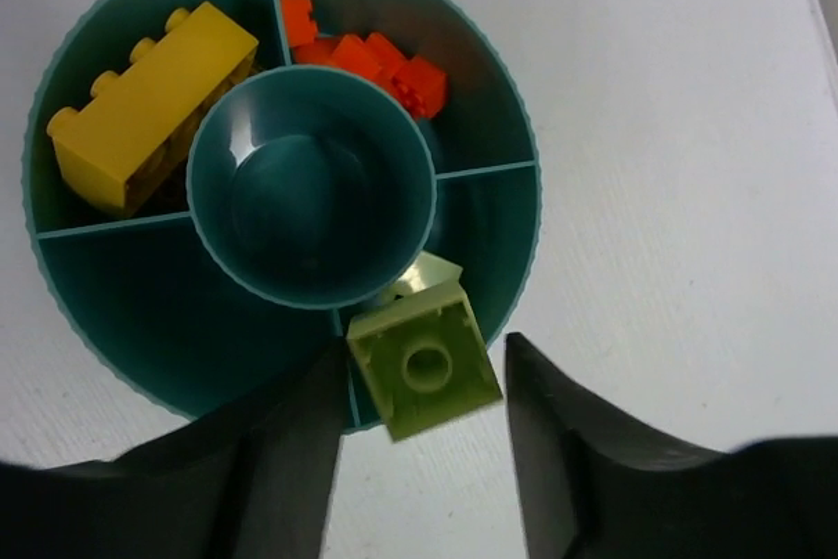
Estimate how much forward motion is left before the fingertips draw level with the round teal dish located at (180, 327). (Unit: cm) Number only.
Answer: 3.3
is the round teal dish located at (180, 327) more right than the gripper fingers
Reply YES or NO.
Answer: NO
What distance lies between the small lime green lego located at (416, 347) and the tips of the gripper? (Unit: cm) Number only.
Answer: 1.2
